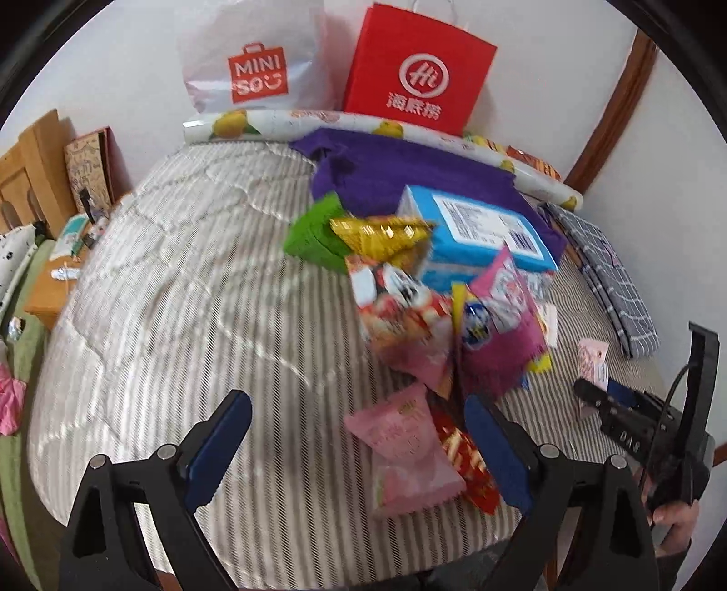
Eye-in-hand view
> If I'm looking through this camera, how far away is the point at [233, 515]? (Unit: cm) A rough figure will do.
12
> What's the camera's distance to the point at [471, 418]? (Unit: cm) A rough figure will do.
10
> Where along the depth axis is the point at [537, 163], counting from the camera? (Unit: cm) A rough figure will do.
52
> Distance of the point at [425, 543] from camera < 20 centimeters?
yep
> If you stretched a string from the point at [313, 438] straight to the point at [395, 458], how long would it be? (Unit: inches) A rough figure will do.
2
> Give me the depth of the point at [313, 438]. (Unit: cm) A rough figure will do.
15
